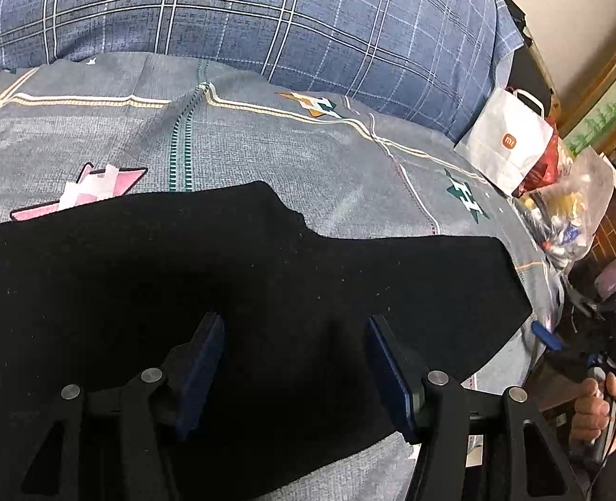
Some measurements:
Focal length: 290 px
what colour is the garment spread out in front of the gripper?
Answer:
black
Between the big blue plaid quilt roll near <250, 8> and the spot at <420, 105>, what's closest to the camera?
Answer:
The big blue plaid quilt roll near <250, 8>
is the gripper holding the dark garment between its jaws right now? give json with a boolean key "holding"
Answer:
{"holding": false}
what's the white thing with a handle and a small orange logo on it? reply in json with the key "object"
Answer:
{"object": "bag"}
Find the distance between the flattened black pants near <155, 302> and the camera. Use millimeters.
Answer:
About 111 millimeters
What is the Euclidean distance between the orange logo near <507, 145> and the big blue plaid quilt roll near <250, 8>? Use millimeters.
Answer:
About 573 millimeters
